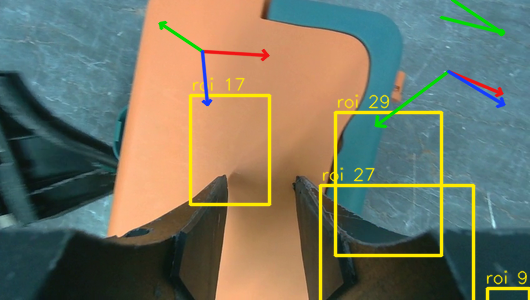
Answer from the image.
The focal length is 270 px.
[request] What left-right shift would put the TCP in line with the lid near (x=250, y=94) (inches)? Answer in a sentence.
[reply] Relative to the jaws, the side-to-side position of the lid near (x=250, y=94) is 0.2 inches left.
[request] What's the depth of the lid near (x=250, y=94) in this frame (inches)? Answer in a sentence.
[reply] The range from the camera to the lid near (x=250, y=94) is 6.0 inches.
